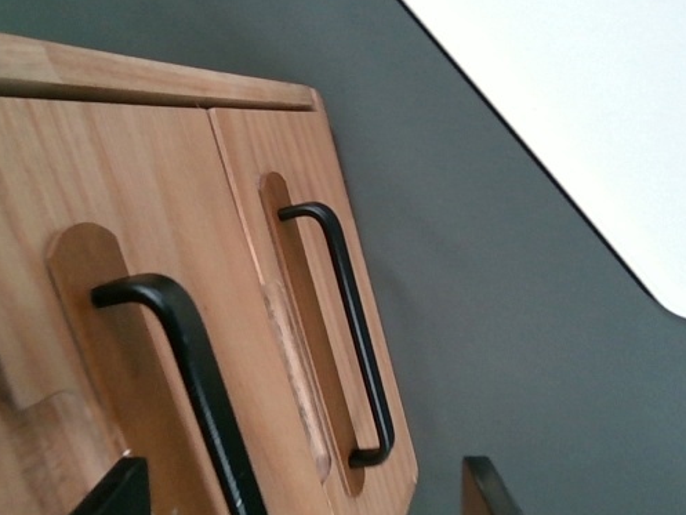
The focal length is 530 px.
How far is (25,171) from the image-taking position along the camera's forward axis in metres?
0.163

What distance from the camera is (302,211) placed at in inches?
11.87

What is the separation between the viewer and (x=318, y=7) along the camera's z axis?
402 mm

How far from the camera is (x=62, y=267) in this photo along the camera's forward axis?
164 mm

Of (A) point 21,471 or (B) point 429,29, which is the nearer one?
(A) point 21,471

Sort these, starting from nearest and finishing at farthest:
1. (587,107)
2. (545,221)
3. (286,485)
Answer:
1. (286,485)
2. (587,107)
3. (545,221)

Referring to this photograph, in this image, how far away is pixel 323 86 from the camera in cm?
41.6

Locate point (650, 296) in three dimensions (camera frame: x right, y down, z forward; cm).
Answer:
(21.4, 2.7, 37.0)

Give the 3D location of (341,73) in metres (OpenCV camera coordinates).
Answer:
(-0.001, -0.139, 0.409)

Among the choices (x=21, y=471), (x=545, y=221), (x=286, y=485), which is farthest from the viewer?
(x=545, y=221)

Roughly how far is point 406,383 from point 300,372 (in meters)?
0.177

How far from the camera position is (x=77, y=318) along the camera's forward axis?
165mm

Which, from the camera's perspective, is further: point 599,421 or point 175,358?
point 599,421

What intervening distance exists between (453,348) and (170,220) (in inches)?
10.97

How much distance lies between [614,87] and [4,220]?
0.351 metres

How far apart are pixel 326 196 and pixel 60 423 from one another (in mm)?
257

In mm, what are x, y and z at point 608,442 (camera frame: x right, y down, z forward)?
(205, 143, 406)

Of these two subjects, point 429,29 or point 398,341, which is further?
point 398,341

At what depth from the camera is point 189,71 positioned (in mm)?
258

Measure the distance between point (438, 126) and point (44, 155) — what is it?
285 millimetres

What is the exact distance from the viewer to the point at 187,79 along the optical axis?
25.4 cm

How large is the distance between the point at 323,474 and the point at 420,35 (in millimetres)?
301

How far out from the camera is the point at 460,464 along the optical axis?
454 mm
